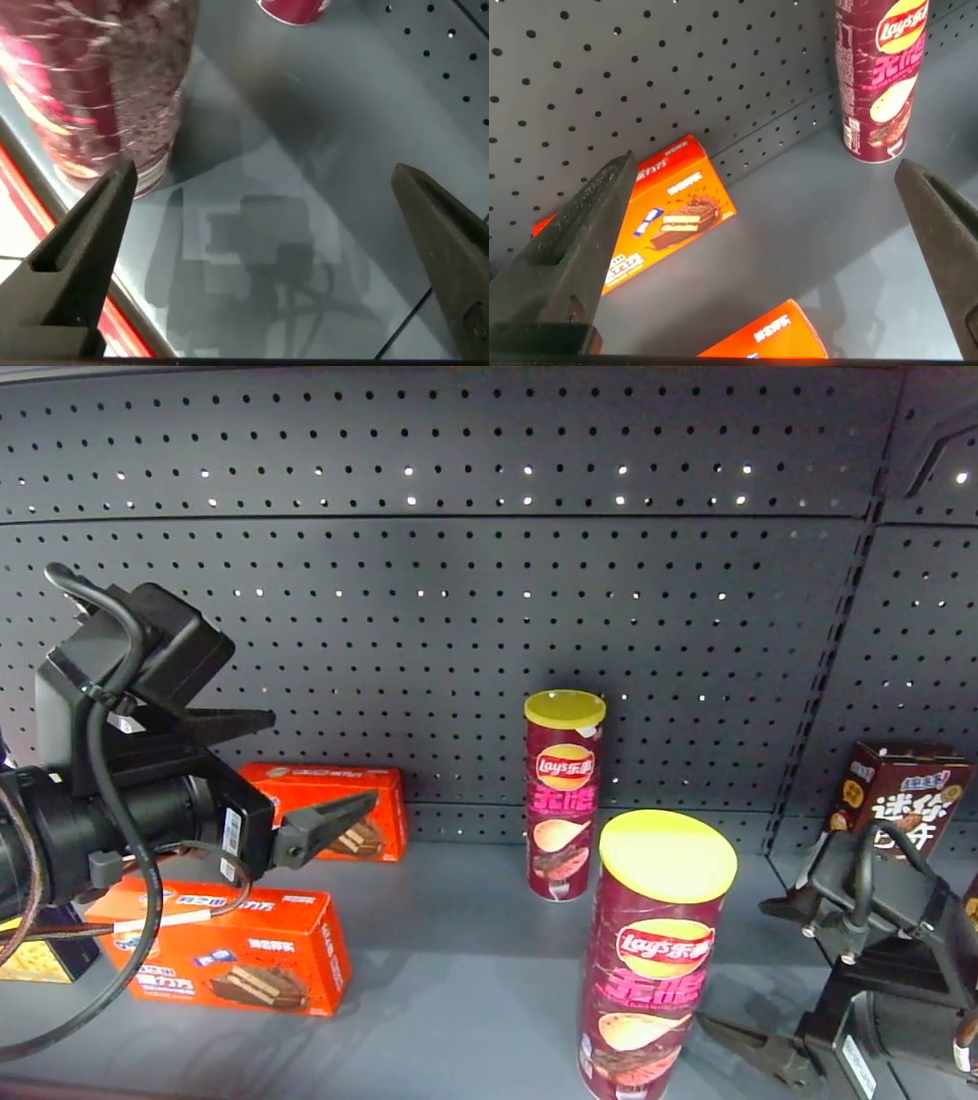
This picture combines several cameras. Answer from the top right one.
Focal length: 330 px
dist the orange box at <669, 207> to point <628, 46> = 0.148 meters.
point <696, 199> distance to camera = 0.336 meters.
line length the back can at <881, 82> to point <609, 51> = 0.223 meters.
